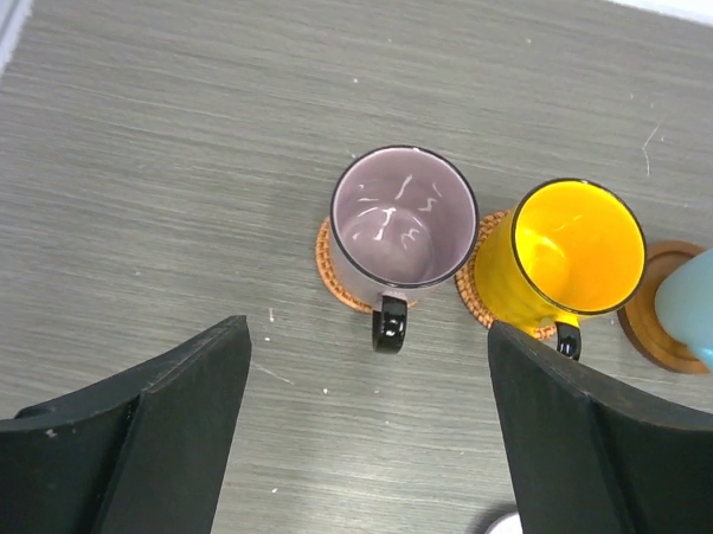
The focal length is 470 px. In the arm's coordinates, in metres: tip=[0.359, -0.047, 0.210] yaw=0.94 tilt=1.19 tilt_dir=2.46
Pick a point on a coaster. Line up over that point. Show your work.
Coaster: at (638, 320)
Spot straight below the gripper: (332, 379)
Offset right in the picture ≈ 0.238 m
Offset up in the picture ≈ 0.049 m
Picture right, in the arm's axes = (cos(yaw), sin(yaw)) = (cos(0.94), sin(0.94)) = (0.590, 0.808)
Picture up, in the arm's axes = (-sin(yaw), cos(yaw)) = (-0.808, 0.590)
Move = offset right × picture right + offset up × picture up = 0.238 × (0.590, 0.808) + 0.049 × (-0.808, 0.590) = (0.101, 0.221) m
Goal = tip + move = (0.359, -0.047) + (0.101, 0.221) = (0.460, 0.174) m
Length of the move = √(0.101² + 0.221²) = 0.243 m
Lined up already (within 0.02 m)? 0.243 ≥ 0.02, so no
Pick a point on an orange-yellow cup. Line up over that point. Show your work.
Orange-yellow cup: at (561, 261)
Spot straight below the gripper: (332, 379)
Offset right in the picture ≈ 0.172 m
Offset up in the picture ≈ 0.091 m
Picture right, in the arm's axes = (cos(yaw), sin(yaw)) = (cos(0.94), sin(0.94)) = (0.590, 0.808)
Picture up, in the arm's axes = (-sin(yaw), cos(yaw)) = (-0.808, 0.590)
Move = offset right × picture right + offset up × picture up = 0.172 × (0.590, 0.808) + 0.091 × (-0.808, 0.590) = (0.028, 0.193) m
Goal = tip + move = (0.359, -0.047) + (0.028, 0.193) = (0.387, 0.146) m
Length of the move = √(0.028² + 0.193²) = 0.195 m
Lined up already (within 0.02 m)? 0.195 ≥ 0.02, so no
